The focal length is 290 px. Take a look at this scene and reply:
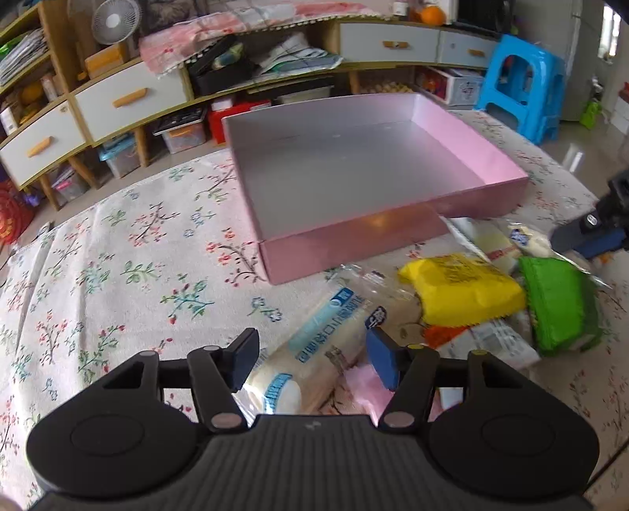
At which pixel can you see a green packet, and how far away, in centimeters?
(558, 310), 11.1 centimeters

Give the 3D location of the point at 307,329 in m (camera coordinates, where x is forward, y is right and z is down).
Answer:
(0.158, -0.003, 0.034)

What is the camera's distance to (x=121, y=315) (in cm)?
18.7

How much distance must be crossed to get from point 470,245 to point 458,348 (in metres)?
0.077

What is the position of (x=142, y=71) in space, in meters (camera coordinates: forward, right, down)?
(0.629, -0.516, -0.595)

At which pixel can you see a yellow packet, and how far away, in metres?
(464,291), 0.130 metres

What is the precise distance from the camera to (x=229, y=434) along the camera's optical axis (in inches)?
2.20

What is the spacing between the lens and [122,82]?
2.034 feet

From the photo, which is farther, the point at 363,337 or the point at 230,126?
the point at 230,126

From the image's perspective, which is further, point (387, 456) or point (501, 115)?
point (501, 115)

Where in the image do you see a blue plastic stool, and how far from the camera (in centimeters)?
(523, 82), 99.4 centimeters

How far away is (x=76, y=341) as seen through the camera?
17.3 cm

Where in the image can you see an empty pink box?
(370, 169)

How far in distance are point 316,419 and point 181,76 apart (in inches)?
38.89

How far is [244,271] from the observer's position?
20.7 cm

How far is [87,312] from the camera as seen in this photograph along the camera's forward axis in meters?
0.189

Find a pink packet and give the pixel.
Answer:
(366, 393)

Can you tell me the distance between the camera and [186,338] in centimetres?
17.6

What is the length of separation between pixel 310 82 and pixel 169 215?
894mm

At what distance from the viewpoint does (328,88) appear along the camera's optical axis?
3.098 ft

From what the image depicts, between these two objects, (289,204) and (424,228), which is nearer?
(424,228)

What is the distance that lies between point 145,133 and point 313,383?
1066mm
